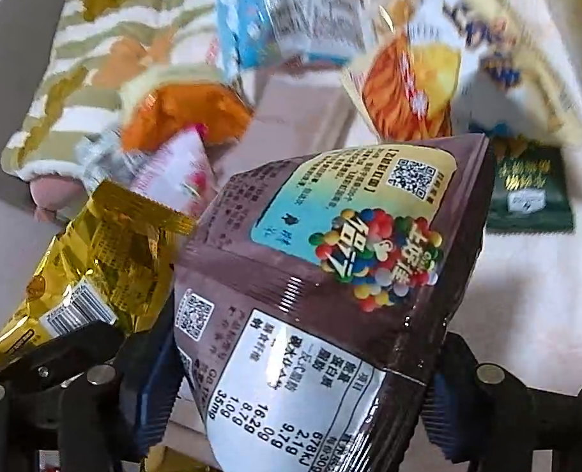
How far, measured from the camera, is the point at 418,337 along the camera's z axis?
0.079 m

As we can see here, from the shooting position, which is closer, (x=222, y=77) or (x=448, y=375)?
(x=448, y=375)

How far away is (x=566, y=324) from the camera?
0.161m

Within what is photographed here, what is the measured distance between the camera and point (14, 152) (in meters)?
0.880

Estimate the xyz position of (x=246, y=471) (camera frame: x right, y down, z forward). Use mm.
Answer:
(-10, 54, 78)

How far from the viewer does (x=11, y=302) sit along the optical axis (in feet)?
3.204

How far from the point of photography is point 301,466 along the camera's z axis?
0.073 m

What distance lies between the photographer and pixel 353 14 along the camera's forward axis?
26.0cm

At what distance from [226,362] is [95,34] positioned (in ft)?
3.816

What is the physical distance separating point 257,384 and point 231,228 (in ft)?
0.132

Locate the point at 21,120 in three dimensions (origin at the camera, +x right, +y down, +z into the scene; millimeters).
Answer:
(-840, -336, 964)

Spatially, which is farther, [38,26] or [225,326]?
[38,26]

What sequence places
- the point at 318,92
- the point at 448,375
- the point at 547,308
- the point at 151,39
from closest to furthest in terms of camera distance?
the point at 448,375, the point at 547,308, the point at 318,92, the point at 151,39

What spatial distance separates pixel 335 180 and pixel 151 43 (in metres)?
0.959

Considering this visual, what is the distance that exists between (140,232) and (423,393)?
12.4 cm

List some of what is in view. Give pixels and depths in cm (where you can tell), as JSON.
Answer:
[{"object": "yellow bag", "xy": [99, 265]}, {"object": "chips bag", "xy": [419, 68], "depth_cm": 16.7}, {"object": "brown candy bag", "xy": [324, 272], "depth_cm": 8.4}, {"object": "dark green packet", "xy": [528, 182], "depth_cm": 18.0}]

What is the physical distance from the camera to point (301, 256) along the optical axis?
0.286 ft

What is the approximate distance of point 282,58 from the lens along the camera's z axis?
274 mm
